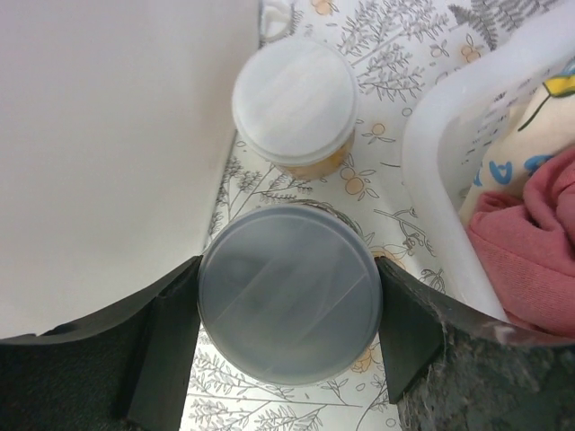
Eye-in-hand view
Q1. Find the depth of the spot at (402, 187). Answer in cm. Roughly is fine.
A1. ~24 centimetres

Q2. Distance of the spot at (367, 143) relative to the spot at (488, 75) in cm? Roughly is fine.
A2. ~11 centimetres

Q3. Depth order question: does the spot at (315, 238) come after the spot at (367, 143) going away from the camera? Write 1 for yes and 0 for no.
A3. 0

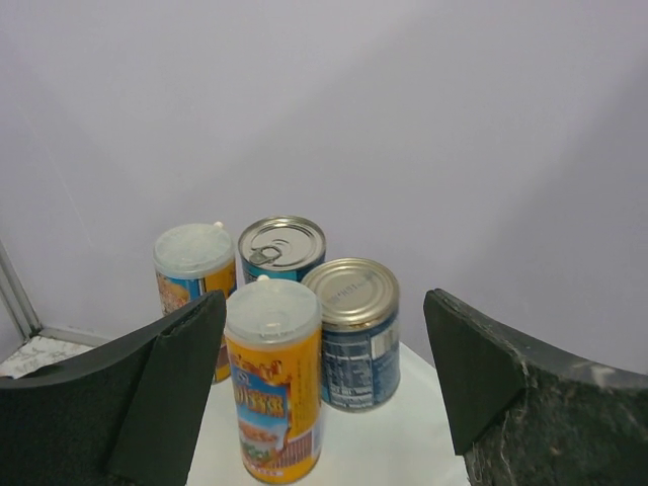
Q4. Find the depth of the spot at (366, 434). Answer in cm. Roughly is fine.
A4. ~33 centimetres

Q5. Distance of the spot at (517, 340) relative to the spot at (434, 431) in cm? Roughly is fine.
A5. ~28 centimetres

Q6. Depth order question: does the spot at (116, 415) come after the spot at (212, 394) going away from the camera? Write 1 for yes and 0 for no.
A6. 0

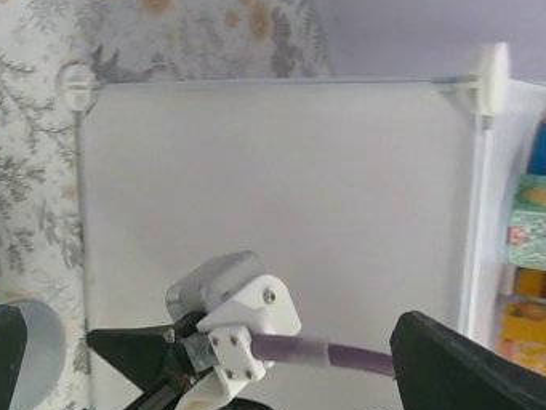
Q7. Find the depth of the spot at (228, 282). Answer in cm. Roughly is fine.
A7. ~25 centimetres

Q8. Distance of the spot at (391, 321) relative to the spot at (308, 7) in cm? Roughly is fine.
A8. ~53 centimetres

Q9. Depth order question: does the spot at (385, 47) come after the spot at (514, 148) going away from the camera? Write 1 for yes and 0 for no.
A9. 1

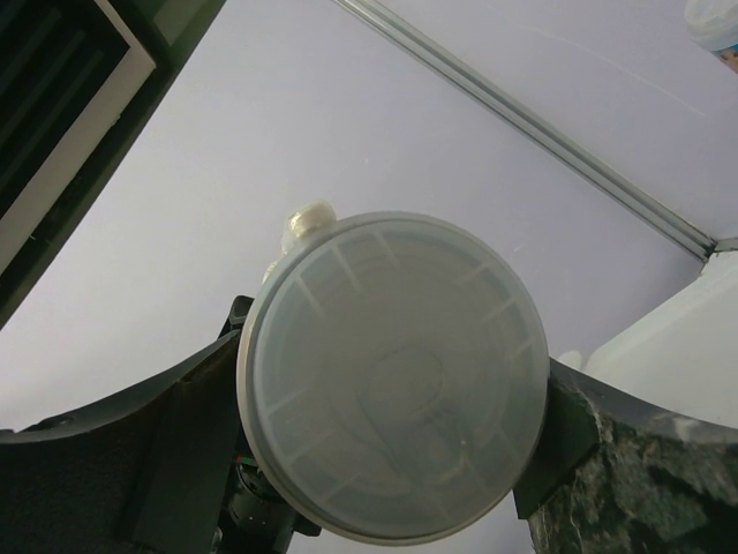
Q10. Find the depth of the spot at (685, 154). Answer in cm. Roughly is fine.
A10. ~65 centimetres

Q11. Distance of the spot at (16, 350) relative to the spot at (281, 479) in cm? Roughly is fine.
A11. ~85 centimetres

Q12. Depth order question: does the spot at (602, 526) come after the spot at (466, 251) going away from the camera? Write 1 for yes and 0 for no.
A12. 0

